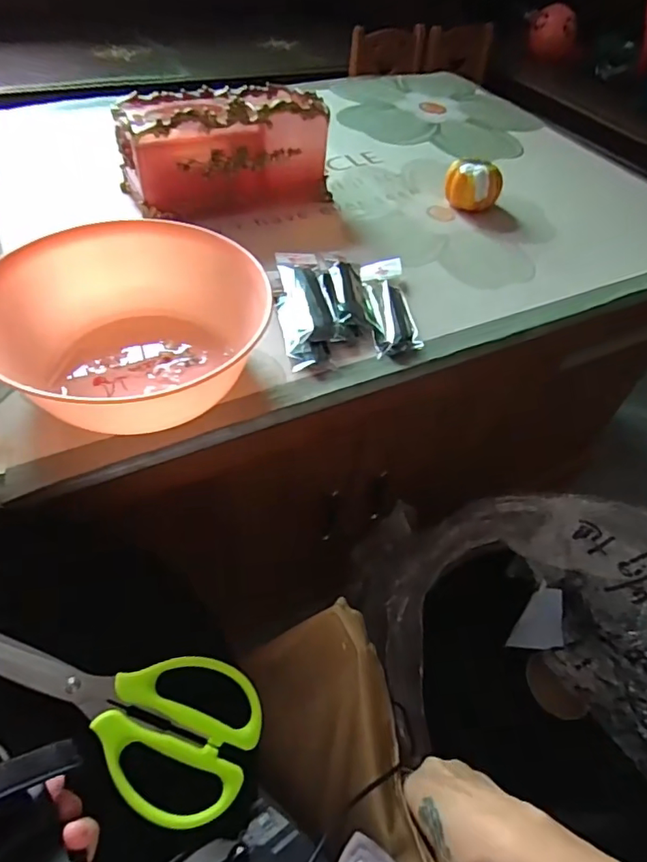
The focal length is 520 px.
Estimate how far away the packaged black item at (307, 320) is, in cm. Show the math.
Edge pixels: (289, 257), (315, 367)
Actual span ≈ 12.3 cm
Span in the image = √((315 - 289)² + (367 - 257)²) = 113 px
Depth = focal length · actual span / span in the image = 520 · 12.3 / 113 = 56.6 cm
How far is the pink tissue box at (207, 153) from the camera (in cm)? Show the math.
Edge pixels: (119, 154), (328, 138)
Actual span ≈ 28.7 cm
Span in the image = √((328 - 119)² + (154 - 138)²) = 210 px
Depth = focal length · actual span / span in the image = 520 · 28.7 / 210 = 71.1 cm
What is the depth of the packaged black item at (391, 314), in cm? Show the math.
Edge pixels: (376, 261), (402, 357)
Actual span ≈ 11.3 cm
Span in the image = √((402 - 376)² + (357 - 261)²) = 99 px
Depth = focal length · actual span / span in the image = 520 · 11.3 / 99 = 59.4 cm
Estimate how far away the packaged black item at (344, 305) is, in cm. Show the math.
Edge pixels: (333, 259), (356, 338)
Actual span ≈ 9.3 cm
Span in the image = √((356 - 333)² + (338 - 259)²) = 82 px
Depth = focal length · actual span / span in the image = 520 · 9.3 / 82 = 59.0 cm
